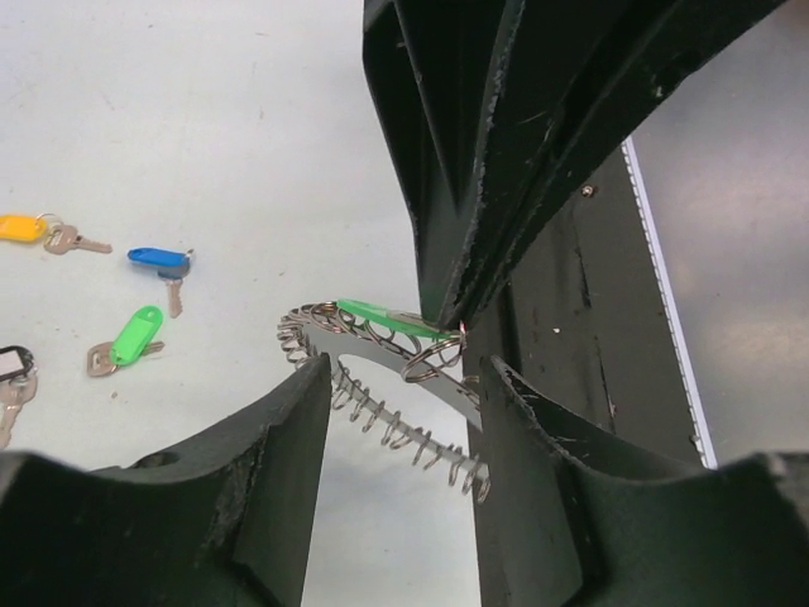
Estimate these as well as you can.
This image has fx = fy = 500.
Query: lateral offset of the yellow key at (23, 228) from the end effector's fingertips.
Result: left by 30.3 cm
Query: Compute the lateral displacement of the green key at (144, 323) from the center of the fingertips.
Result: left by 19.3 cm
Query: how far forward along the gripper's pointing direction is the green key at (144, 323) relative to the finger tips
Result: 14.1 cm
